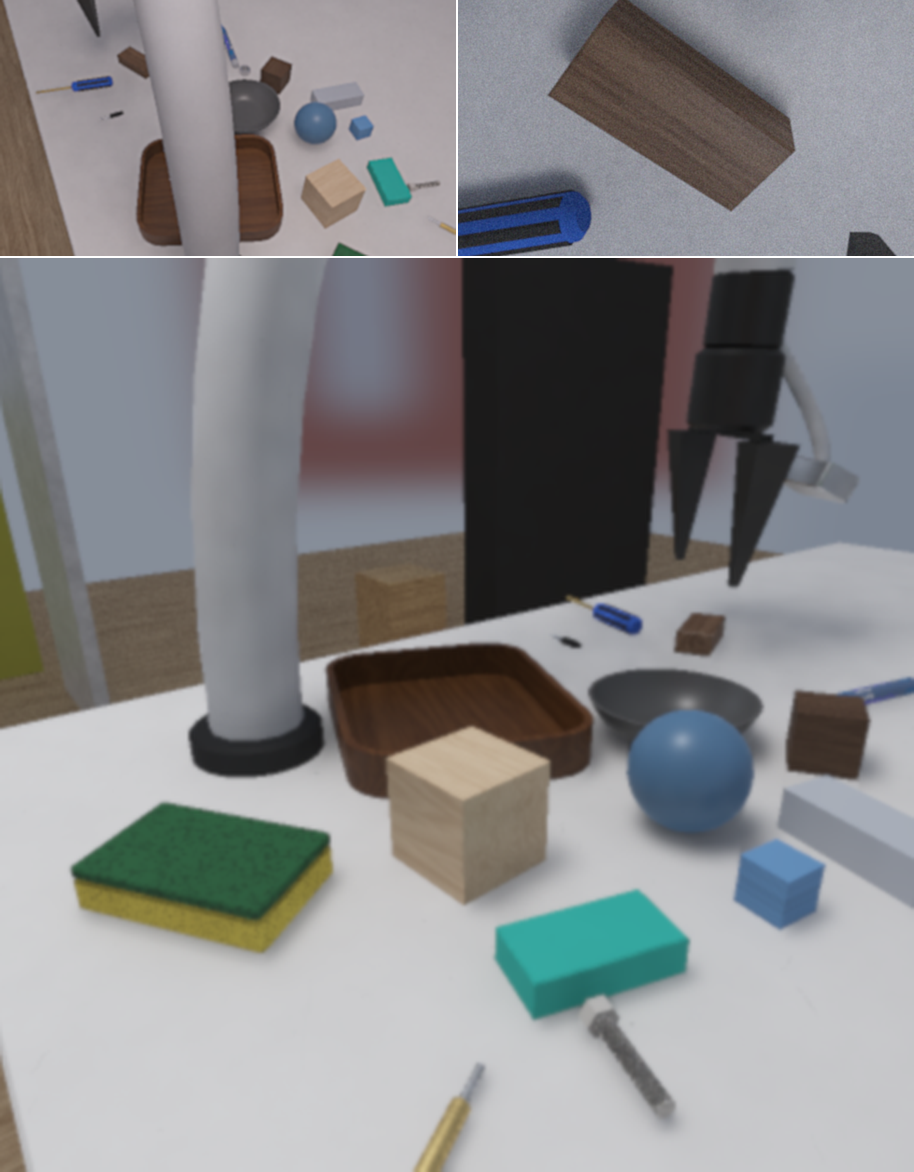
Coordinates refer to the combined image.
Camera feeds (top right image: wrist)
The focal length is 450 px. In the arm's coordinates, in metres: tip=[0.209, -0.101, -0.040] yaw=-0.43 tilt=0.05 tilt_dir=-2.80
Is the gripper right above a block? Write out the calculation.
Block: pixel (674, 106)
Where the gripper would land: (655, 125)
Offset right in the picture ≈ 0.006 m
Offset up in the picture ≈ 0.007 m
Picture right, in the arm's axes = (cos(yaw), sin(yaw)) = (cos(-0.43), sin(-0.43)) = (0.909, -0.417)
Picture up, in the arm's axes = (-sin(yaw), cos(yaw)) = (0.417, 0.909)
Move = offset right × picture right + offset up × picture up = 0.006 × (0.909, -0.417) + 0.007 × (0.417, 0.909) = (0.008, 0.004) m
Target = tip + move = (0.209, -0.101) + (0.008, 0.004) = (0.217, -0.097) m
Distance to move = √(0.008² + 0.004²) = 0.009 m
Lined up (within 0.02 m)? 0.009 < 0.02, so yes
